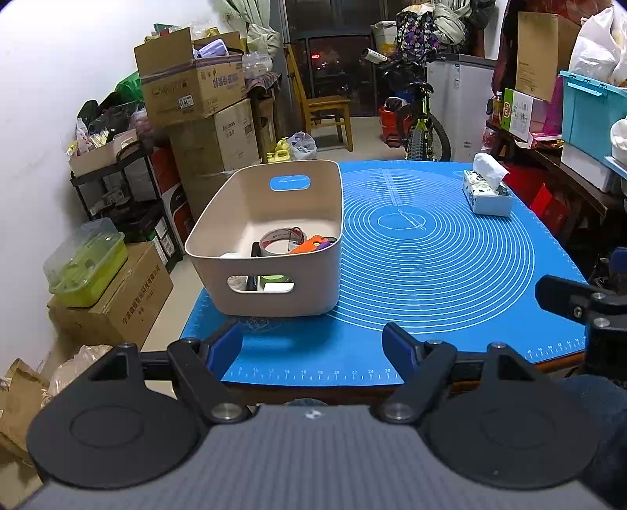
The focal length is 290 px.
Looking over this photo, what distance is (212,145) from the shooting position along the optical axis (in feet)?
3.54

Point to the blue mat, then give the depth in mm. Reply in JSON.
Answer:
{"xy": [431, 275], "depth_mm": 433}

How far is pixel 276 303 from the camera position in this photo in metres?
0.37

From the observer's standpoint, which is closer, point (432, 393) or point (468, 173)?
point (432, 393)

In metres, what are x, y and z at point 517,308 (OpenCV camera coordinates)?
(0.300, 0.075, 0.353)

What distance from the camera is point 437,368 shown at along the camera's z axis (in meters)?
0.08

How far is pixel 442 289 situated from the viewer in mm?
407

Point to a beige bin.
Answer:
[220, 257]

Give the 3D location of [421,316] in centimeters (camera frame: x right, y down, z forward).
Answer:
(14.5, 8.1, 37.3)

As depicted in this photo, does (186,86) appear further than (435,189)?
Yes

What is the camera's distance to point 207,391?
0.214 ft

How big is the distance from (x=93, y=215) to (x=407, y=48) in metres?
2.35

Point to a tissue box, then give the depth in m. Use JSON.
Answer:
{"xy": [486, 192], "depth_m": 0.530}

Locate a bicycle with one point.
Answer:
(421, 126)

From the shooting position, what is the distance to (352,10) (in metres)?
2.35

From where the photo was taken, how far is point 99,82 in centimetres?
95.8

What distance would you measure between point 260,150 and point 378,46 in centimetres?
200.2

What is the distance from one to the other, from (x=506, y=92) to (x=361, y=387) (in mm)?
1473

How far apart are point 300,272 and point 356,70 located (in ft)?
11.00

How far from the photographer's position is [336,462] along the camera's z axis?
0.144ft

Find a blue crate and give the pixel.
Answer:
[592,114]

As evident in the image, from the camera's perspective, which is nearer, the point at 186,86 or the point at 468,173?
the point at 468,173
